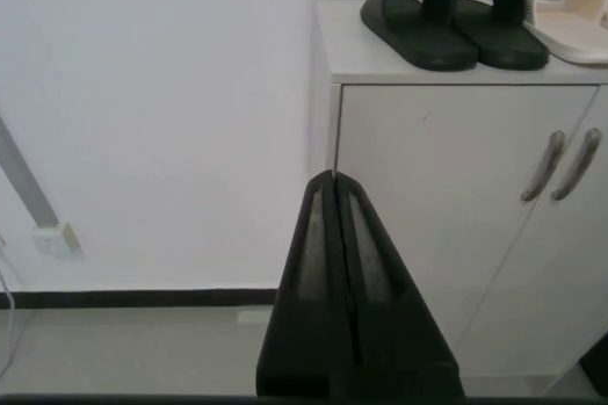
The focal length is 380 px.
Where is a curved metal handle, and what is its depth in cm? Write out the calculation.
Position in the image: (552, 154)
Edges: (529, 201), (562, 132)
Apparent size = √((562 - 529)² + (201 - 132)²) = 76 px
Real size ≈ 7.6 cm
Distance from the camera = focal length · real size / apparent size = 380 · 7.6 / 76 = 38.0 cm
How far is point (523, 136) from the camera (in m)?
0.339
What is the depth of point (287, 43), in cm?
52.4
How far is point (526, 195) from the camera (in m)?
0.382
